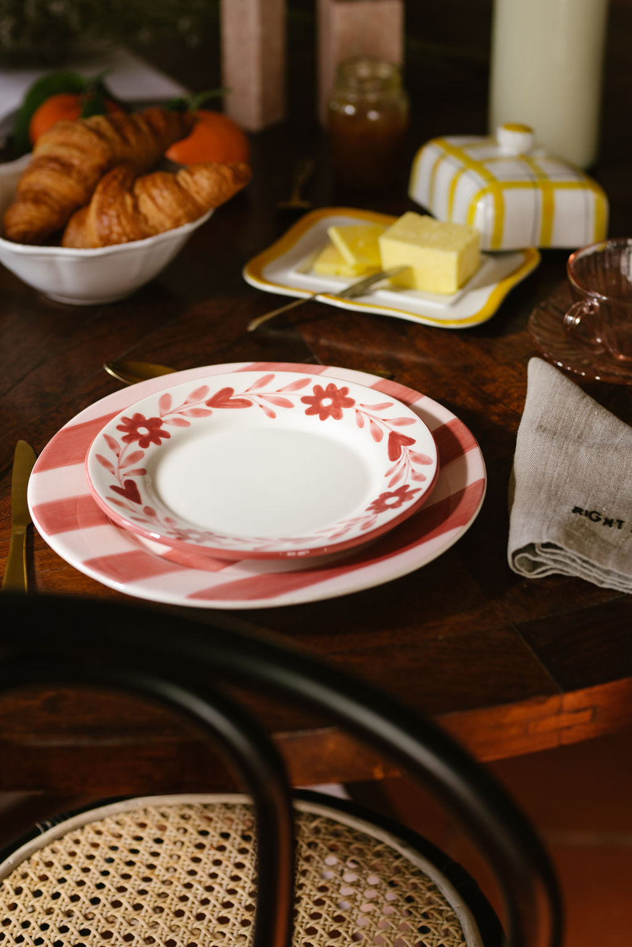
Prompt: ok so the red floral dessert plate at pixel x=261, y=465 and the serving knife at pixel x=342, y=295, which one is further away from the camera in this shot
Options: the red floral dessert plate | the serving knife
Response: the serving knife

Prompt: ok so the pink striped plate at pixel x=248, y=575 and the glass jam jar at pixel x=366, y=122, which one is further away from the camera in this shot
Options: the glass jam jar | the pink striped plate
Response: the glass jam jar

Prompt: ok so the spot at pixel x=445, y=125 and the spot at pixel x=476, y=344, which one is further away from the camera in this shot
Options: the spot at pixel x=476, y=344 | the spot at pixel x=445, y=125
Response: the spot at pixel x=445, y=125

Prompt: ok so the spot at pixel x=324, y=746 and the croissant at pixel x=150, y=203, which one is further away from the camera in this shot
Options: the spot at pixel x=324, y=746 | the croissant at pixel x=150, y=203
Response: the croissant at pixel x=150, y=203

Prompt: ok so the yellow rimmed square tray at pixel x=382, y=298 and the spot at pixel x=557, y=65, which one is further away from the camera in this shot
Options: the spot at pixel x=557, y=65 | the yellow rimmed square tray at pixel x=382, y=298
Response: the spot at pixel x=557, y=65

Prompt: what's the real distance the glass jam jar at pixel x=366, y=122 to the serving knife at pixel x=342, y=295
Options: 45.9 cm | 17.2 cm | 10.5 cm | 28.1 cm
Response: 28.1 cm

